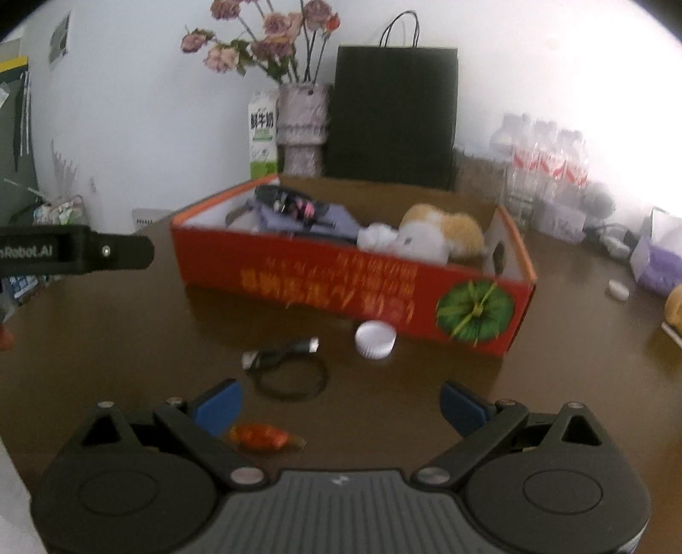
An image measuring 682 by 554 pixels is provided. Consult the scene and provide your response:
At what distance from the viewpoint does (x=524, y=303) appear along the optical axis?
0.668ft

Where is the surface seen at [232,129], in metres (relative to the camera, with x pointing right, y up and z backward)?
(-0.323, 0.526, -0.792)

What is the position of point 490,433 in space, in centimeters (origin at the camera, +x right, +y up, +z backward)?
(3.8, -3.2, -7.0)

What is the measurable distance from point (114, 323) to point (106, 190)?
1407 mm

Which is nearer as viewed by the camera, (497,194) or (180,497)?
(180,497)

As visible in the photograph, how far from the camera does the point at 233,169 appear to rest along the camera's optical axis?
2.837ft

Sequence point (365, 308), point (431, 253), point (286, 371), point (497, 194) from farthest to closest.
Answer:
point (497, 194) → point (431, 253) → point (365, 308) → point (286, 371)

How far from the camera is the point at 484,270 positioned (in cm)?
34.5

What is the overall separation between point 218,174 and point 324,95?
1.557 feet

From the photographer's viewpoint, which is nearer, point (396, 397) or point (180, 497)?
point (180, 497)

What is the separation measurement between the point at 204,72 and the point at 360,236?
2.895 feet

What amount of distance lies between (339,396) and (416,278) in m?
0.098

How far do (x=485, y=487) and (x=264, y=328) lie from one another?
23.6 centimetres

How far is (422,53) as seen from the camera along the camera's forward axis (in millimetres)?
449

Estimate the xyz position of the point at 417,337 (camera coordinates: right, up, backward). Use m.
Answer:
(0.062, -0.024, -0.253)

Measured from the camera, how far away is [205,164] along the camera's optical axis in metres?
0.890

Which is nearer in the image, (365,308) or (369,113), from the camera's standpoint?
(365,308)

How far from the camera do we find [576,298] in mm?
325

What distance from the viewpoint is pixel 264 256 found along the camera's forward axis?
256 millimetres

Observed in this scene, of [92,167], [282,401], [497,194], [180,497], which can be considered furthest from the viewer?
[92,167]

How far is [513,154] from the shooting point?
53.2cm

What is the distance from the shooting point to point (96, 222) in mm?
1308

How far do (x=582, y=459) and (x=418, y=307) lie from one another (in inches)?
7.45
